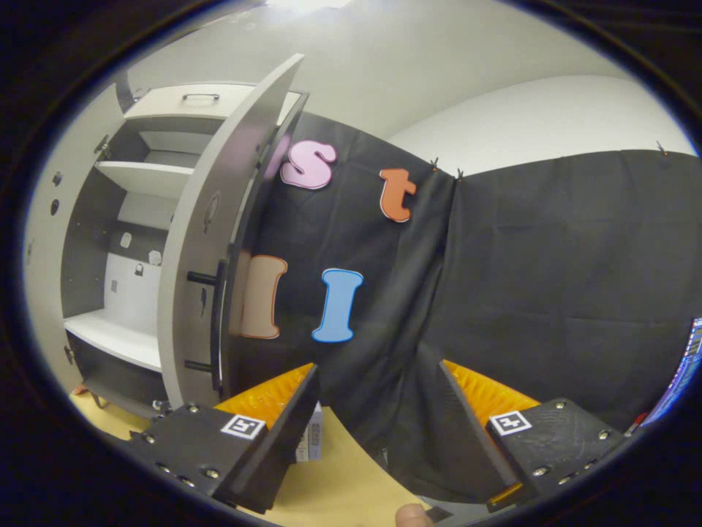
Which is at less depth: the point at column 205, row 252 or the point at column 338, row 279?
The point at column 205, row 252.
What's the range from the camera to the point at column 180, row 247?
0.150 m.
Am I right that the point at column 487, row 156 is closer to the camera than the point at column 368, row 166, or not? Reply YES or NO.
NO.
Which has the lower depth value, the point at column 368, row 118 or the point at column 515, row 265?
The point at column 515, row 265.
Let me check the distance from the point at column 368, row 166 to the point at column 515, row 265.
0.716 m.
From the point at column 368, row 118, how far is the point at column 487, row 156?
1.264 m.
